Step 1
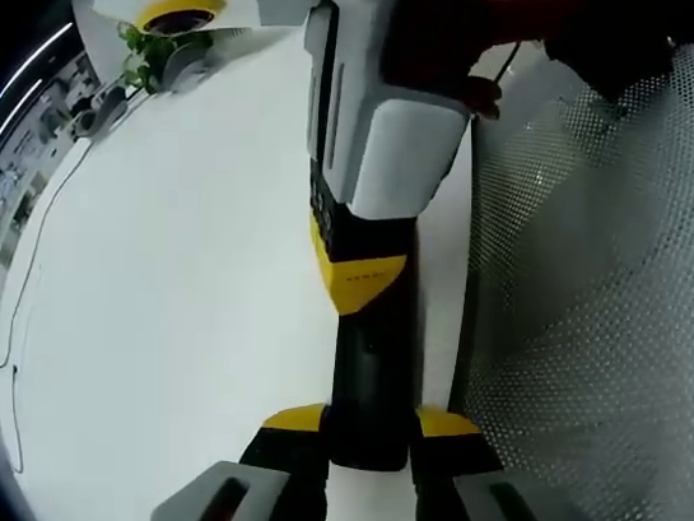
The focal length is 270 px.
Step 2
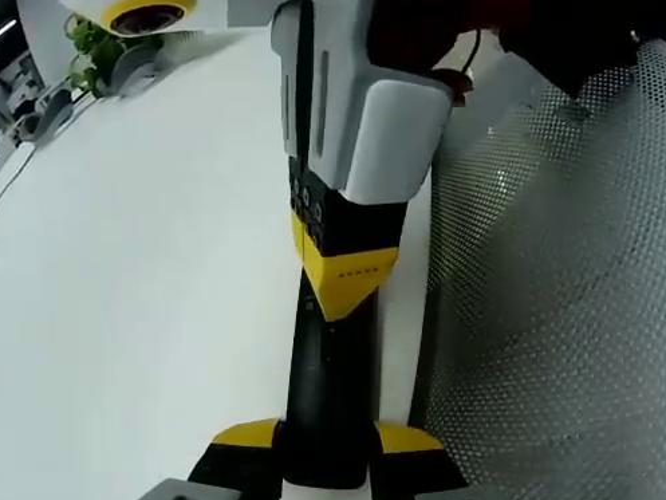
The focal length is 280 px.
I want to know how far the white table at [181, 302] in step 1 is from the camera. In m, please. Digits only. 0.158
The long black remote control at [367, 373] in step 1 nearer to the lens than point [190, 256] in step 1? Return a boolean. True
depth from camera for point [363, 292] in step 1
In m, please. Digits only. 0.100
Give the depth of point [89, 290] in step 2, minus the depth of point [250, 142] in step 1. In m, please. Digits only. -0.075
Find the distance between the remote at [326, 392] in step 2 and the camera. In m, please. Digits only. 0.111
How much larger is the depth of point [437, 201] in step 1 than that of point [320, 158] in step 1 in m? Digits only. 0.080
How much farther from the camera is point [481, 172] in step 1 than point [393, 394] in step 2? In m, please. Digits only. 0.061
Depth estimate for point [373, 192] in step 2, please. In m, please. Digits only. 0.063
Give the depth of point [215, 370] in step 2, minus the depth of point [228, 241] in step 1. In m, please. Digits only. -0.048
